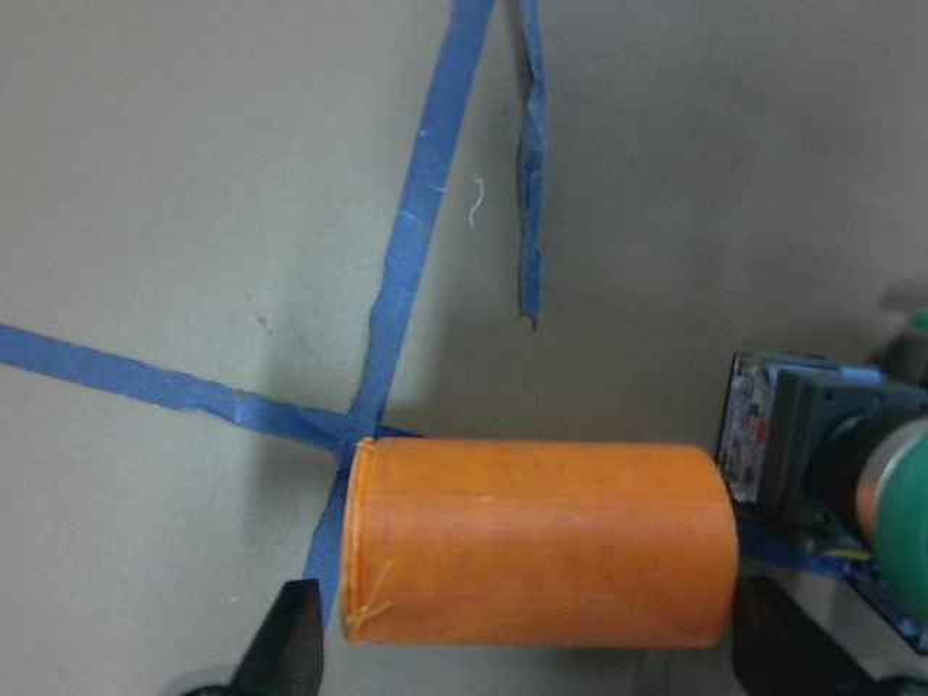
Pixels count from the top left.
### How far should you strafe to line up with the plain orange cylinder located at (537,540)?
right by 0.002 metres

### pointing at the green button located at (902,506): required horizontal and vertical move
right by 0.055 metres, then up by 0.040 metres

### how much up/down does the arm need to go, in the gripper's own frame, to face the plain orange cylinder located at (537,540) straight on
up by 0.021 metres

